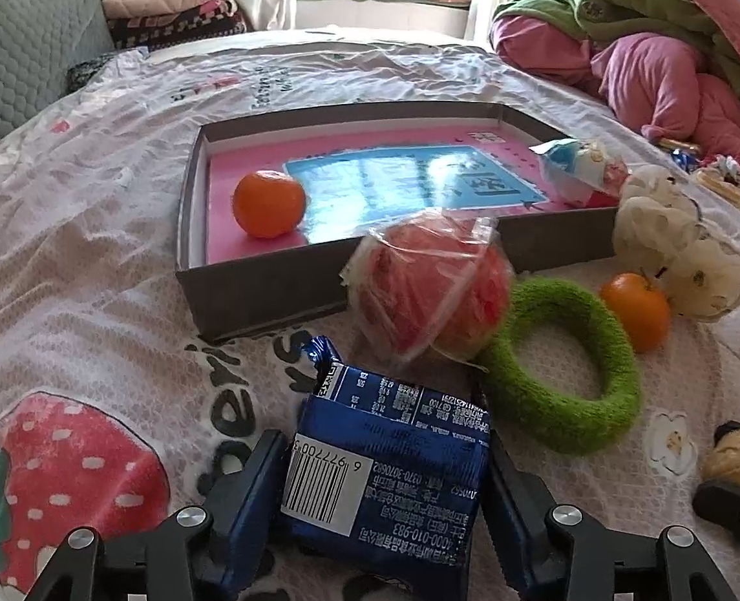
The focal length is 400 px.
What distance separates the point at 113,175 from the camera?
27.5 centimetres

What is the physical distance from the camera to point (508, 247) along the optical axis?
185mm

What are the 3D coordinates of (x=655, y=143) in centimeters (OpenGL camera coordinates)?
(49.1, 28.8, -52.8)

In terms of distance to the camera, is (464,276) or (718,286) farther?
(718,286)

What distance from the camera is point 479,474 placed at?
3.62 inches

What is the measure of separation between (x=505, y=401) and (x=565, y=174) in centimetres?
18.3

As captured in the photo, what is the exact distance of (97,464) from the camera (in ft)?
0.320

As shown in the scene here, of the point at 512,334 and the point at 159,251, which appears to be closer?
the point at 512,334

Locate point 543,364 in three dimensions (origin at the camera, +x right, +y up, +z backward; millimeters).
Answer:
(69, -25, -146)

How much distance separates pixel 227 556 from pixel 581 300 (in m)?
0.156

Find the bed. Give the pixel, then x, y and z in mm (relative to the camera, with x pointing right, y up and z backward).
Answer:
(67, 305), at (-163, 1, -170)

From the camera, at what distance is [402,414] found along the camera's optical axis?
0.325 ft

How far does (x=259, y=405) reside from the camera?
0.421 ft

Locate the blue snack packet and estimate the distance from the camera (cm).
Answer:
[390, 474], 9.3 cm

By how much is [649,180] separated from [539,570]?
20.0cm

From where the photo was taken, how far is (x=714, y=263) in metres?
0.129

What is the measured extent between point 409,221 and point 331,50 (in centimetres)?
80.1

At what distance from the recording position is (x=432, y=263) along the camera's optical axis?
0.105m

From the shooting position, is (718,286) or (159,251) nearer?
(718,286)
